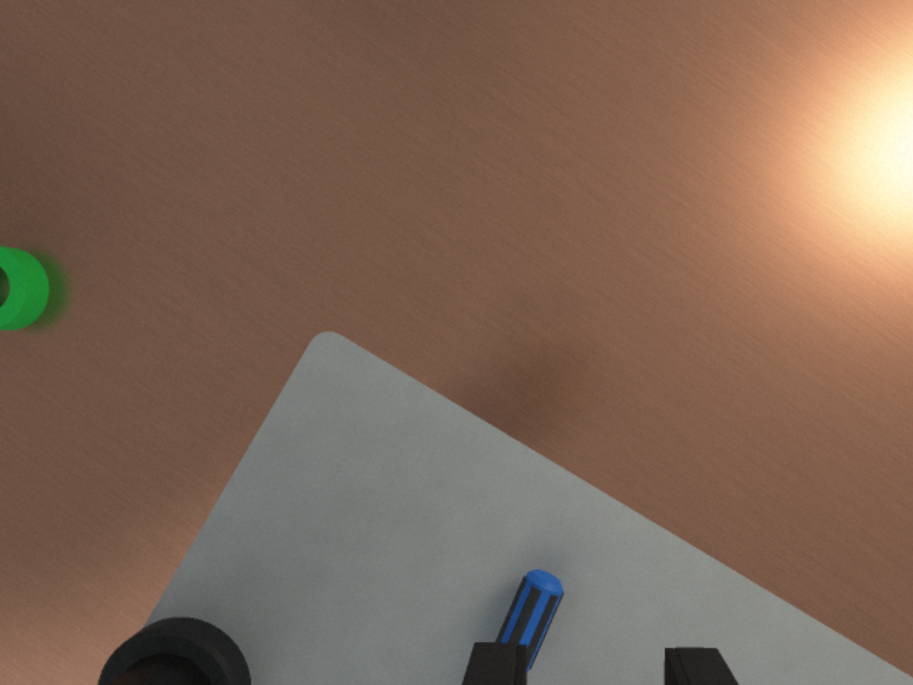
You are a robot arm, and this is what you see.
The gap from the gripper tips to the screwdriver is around 0.295 metres.
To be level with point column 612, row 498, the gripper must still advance 0.301 metres.
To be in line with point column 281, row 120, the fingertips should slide 0.176 metres left.
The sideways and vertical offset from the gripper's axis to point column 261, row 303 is 0.189 metres left and 0.074 metres up.
